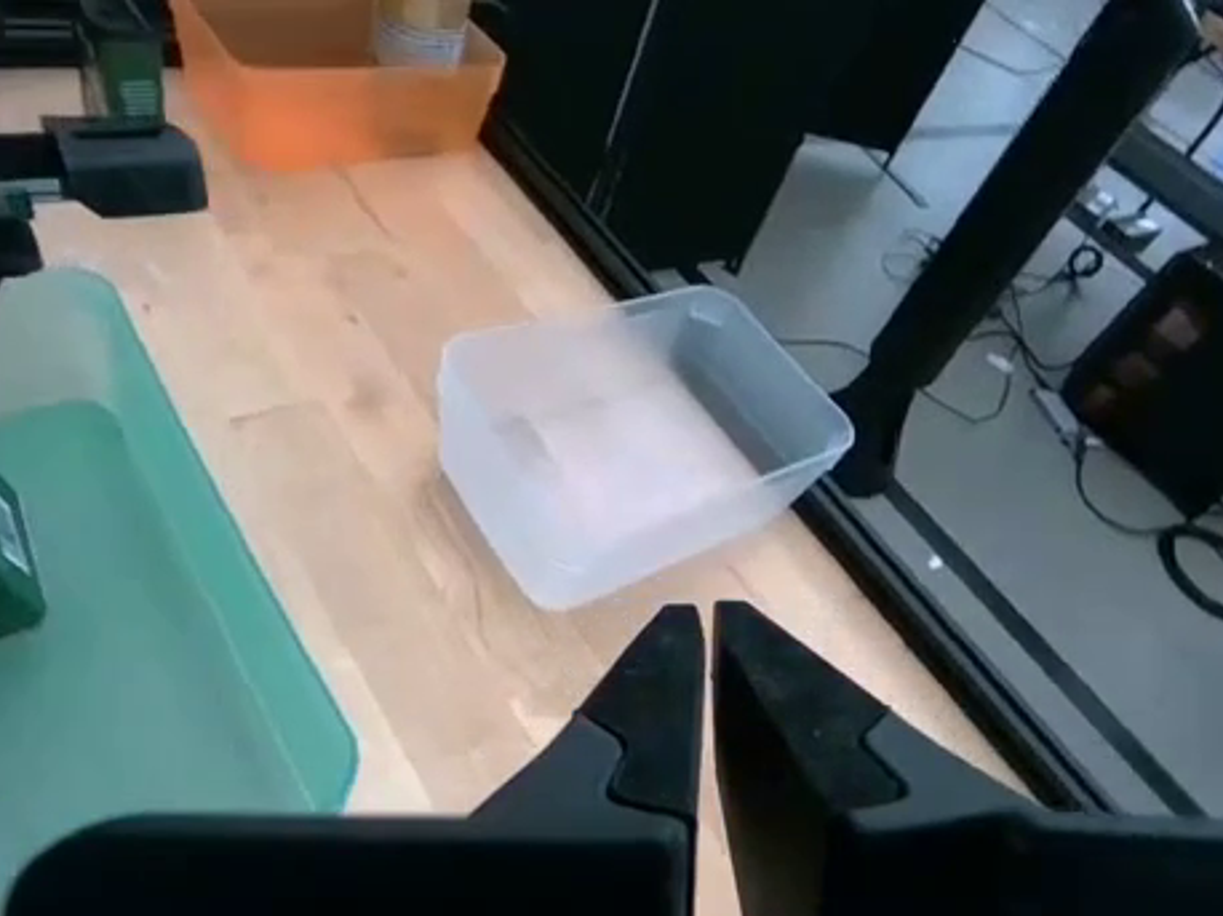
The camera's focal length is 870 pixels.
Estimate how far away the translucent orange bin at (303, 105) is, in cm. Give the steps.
Actual span ~ 19.1 cm
Opposite edges: (188, 85), (495, 85)
Span in the image = 495 - 188 = 307 px
Depth = focal length * actual span / span in the image = 870 * 19.1 / 307 = 54.1 cm
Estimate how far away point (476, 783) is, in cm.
33.7
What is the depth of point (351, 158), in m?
0.563
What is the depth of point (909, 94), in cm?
277.5
